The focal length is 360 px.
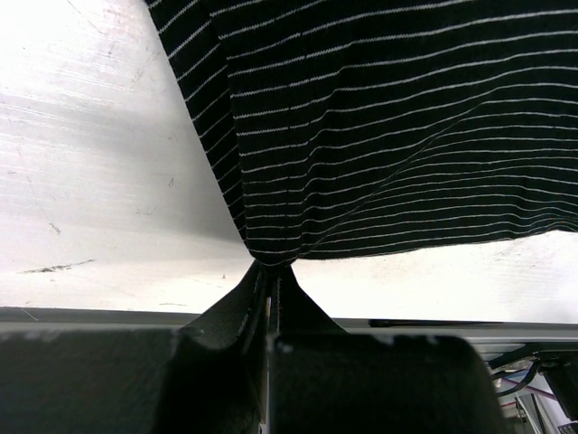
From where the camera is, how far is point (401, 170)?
0.389 ft

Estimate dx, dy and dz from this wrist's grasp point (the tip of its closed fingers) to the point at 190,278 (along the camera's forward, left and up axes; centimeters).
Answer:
(1.7, 4.1, -1.0)

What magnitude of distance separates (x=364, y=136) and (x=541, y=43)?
5.1cm

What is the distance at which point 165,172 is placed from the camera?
0.11 meters

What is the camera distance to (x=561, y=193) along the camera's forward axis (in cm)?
14.2

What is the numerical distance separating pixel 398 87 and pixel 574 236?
0.528ft

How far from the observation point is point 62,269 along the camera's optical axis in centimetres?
14.6

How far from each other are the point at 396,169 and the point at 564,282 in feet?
0.68

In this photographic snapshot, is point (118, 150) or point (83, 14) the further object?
point (118, 150)

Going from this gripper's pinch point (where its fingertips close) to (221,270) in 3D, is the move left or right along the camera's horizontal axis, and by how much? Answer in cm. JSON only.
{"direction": "left", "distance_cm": 2.5}

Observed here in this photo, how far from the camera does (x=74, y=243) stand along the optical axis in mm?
134

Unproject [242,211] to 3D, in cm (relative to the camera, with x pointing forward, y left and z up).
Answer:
(12.0, 1.5, 0.3)

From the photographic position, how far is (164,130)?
100mm

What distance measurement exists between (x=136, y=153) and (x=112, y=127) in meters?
0.01

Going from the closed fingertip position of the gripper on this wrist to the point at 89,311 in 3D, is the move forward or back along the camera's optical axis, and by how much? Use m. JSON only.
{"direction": "forward", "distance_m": 0.029}

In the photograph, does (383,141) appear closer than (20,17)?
No

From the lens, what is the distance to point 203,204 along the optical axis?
12.7 cm

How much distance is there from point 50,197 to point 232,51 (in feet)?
0.26

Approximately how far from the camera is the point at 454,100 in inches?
3.94

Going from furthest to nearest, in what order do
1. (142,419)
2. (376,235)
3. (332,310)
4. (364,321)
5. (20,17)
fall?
(364,321), (332,310), (376,235), (20,17), (142,419)

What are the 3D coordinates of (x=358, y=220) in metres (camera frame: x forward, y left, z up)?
(0.142, -0.028, 0.000)

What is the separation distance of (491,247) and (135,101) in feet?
0.58

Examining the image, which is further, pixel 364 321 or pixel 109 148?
pixel 364 321

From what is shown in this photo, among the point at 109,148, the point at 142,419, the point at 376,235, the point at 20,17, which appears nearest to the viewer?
the point at 142,419

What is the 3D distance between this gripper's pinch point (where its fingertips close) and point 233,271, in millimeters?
27

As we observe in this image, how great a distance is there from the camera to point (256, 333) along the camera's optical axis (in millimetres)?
74

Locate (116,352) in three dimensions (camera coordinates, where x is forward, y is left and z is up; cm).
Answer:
(3.2, 1.5, -1.2)
